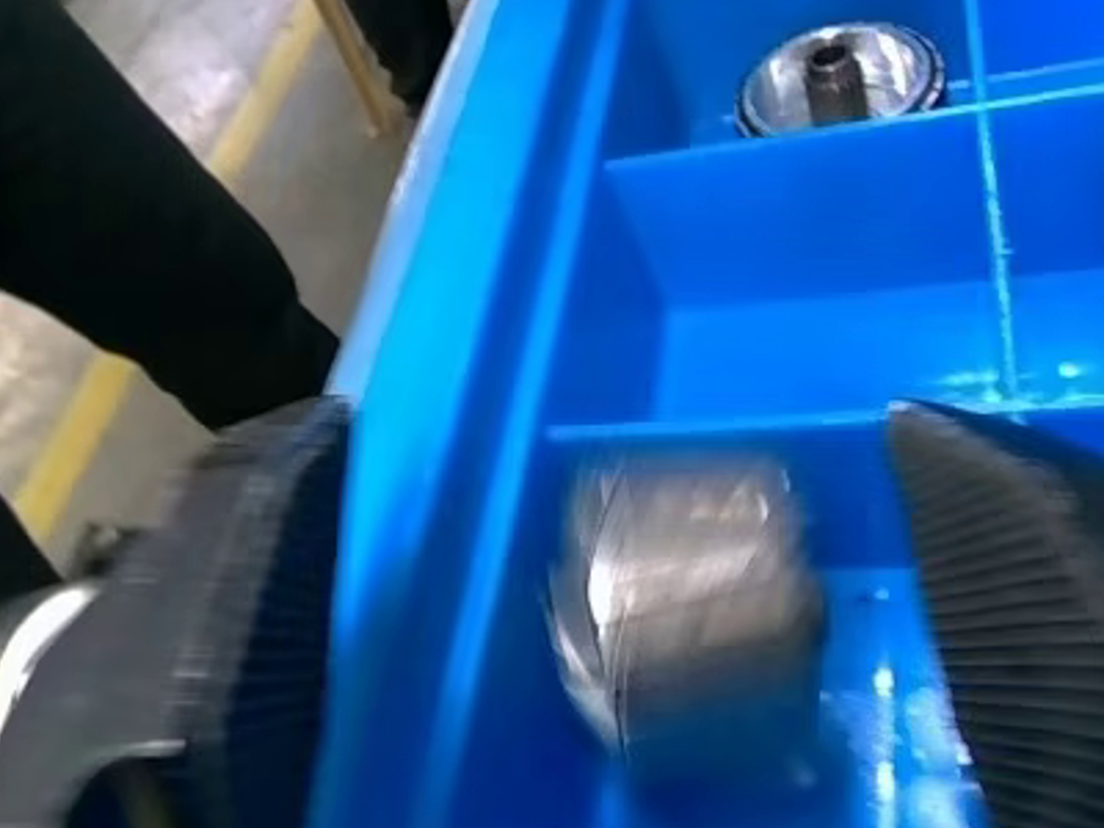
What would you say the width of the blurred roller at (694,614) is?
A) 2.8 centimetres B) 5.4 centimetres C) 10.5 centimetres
A
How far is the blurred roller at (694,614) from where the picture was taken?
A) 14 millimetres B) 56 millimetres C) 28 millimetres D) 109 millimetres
D
